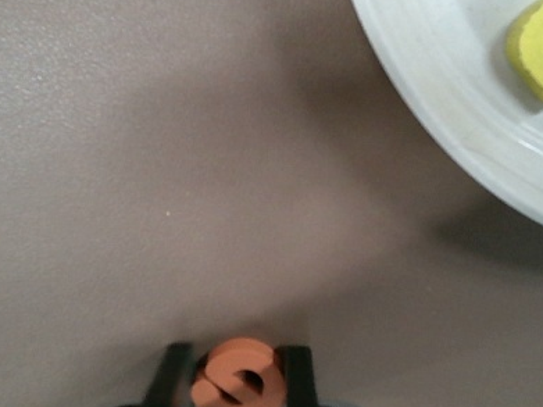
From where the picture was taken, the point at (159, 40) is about 13.9 cm away.
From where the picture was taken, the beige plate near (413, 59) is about 12.1 cm away.
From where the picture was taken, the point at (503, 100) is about 13.7 cm away.
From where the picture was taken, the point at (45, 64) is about 13.9 cm away.
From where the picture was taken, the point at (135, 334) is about 15.7 cm away.
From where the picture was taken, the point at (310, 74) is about 14.1 cm away.
